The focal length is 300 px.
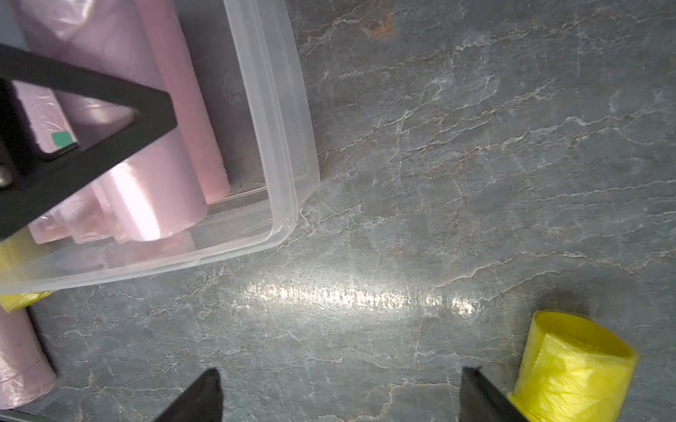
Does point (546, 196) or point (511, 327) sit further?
point (511, 327)

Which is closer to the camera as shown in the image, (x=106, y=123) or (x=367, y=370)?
(x=106, y=123)

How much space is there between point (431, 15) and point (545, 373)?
0.221 meters

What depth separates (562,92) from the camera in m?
0.183

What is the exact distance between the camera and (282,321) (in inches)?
10.59

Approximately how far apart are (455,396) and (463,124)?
20.5 cm

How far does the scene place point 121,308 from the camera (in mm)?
316

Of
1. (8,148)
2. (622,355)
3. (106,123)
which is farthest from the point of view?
(622,355)

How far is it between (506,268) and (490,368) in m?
0.080

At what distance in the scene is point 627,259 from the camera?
194mm

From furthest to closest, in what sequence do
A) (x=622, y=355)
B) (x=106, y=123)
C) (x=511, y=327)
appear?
(x=511, y=327), (x=622, y=355), (x=106, y=123)

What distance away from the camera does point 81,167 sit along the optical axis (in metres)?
0.102

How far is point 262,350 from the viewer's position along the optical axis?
0.927ft

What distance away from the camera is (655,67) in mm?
171

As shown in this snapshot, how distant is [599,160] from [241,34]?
8.50 inches

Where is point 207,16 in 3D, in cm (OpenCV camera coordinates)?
(-9.7, -13.5, 22.4)

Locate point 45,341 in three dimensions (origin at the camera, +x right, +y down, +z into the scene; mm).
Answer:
(-365, 152, 362)

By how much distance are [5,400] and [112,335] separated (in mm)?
146

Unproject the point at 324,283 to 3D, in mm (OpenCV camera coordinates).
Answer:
(-11, 57, 250)

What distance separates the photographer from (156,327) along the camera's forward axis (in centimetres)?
31.0

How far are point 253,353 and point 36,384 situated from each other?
0.294 meters

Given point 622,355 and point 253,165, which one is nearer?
point 622,355

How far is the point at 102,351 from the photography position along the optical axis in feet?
1.114
